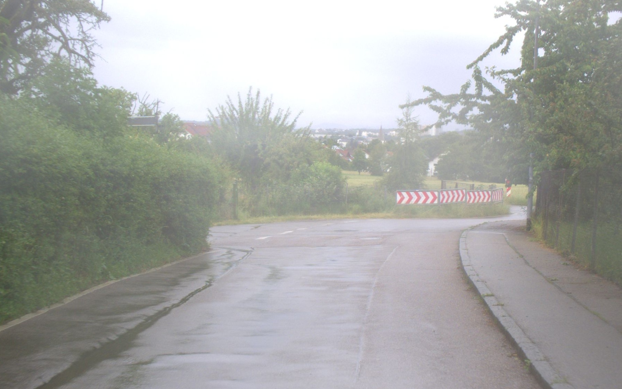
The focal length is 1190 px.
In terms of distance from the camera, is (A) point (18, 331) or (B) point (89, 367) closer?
(B) point (89, 367)

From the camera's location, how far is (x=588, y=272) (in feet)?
57.4

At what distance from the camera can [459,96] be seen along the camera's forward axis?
110ft

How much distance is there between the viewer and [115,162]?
15597 mm

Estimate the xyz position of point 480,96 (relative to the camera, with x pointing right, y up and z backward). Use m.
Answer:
(4.75, 2.74, -33.49)

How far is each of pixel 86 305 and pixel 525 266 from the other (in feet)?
26.2

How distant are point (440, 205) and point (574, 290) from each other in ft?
125

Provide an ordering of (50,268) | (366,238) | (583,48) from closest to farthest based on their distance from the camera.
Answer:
(50,268) < (366,238) < (583,48)

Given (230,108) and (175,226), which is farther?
(230,108)

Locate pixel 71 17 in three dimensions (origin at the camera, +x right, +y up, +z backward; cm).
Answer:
(-400, 293, -1986)

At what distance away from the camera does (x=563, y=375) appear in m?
8.33

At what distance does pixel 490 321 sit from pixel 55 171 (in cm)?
472

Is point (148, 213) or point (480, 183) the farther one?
point (480, 183)

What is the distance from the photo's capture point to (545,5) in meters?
30.4

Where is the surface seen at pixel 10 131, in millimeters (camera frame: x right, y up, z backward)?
(-2769, 577, -10946)

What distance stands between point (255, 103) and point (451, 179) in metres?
20.8

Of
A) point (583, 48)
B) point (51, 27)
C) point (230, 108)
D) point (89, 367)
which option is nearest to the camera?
point (89, 367)

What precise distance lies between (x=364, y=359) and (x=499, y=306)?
12.0 feet

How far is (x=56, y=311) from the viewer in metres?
12.5

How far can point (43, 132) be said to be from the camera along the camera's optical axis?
37.6 ft

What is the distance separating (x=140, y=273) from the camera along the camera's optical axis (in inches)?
678

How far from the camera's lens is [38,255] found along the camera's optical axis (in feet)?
39.4

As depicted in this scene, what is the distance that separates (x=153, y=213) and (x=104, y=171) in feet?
10.8
